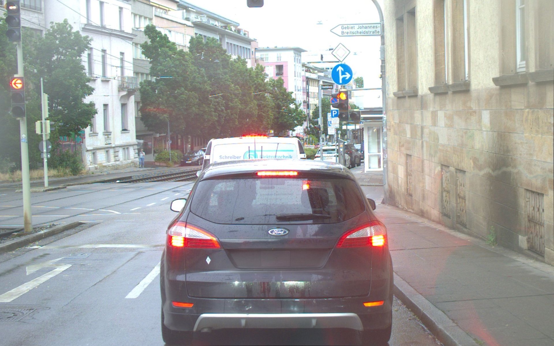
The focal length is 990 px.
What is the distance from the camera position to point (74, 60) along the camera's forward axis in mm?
65793

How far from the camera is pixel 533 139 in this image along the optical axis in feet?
40.6

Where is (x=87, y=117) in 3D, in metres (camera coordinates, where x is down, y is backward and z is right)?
(-3.55, -67.33, -12.80)

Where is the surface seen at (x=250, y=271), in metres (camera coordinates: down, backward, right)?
(0.72, -6.96, -0.18)

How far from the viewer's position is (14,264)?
563 inches

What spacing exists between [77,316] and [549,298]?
4.45 metres

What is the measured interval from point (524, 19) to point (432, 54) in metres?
6.73

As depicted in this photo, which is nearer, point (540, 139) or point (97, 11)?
point (540, 139)

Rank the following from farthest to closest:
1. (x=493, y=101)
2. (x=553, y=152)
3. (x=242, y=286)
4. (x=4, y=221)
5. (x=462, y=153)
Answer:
(x=4, y=221)
(x=462, y=153)
(x=493, y=101)
(x=553, y=152)
(x=242, y=286)

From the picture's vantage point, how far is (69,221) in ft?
79.0

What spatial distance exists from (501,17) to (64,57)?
208ft

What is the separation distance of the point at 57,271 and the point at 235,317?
694 centimetres

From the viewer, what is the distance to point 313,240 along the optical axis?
6.97m

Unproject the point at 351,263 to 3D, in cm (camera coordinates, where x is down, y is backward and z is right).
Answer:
(67, -709, 55)

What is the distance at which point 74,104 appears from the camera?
221 feet

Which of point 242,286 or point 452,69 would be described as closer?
point 242,286

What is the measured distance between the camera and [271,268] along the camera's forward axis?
696 centimetres

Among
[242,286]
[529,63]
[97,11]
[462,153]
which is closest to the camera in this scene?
[242,286]

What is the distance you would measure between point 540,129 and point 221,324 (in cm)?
650

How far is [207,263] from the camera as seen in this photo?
7.01 metres

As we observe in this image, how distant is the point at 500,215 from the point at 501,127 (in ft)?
4.21

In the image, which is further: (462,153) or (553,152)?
(462,153)

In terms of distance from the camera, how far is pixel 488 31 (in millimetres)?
14807
